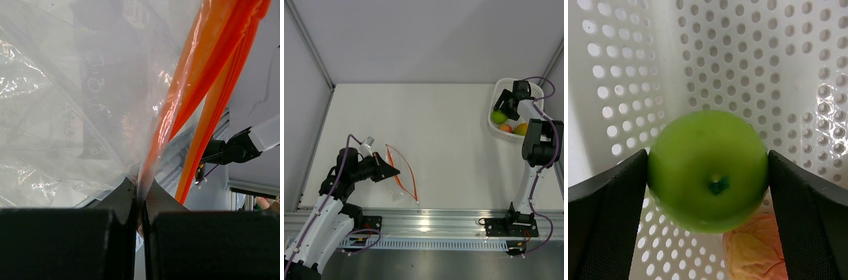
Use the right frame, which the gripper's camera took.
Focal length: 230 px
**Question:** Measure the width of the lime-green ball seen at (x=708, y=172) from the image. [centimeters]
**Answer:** Approx. 6.7 centimeters

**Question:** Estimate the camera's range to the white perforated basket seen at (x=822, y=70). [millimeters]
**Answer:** Approx. 153 millimeters

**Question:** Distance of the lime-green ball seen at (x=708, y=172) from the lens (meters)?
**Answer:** Approx. 0.114 meters

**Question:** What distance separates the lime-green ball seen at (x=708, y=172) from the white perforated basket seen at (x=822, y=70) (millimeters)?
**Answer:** Approx. 107 millimeters

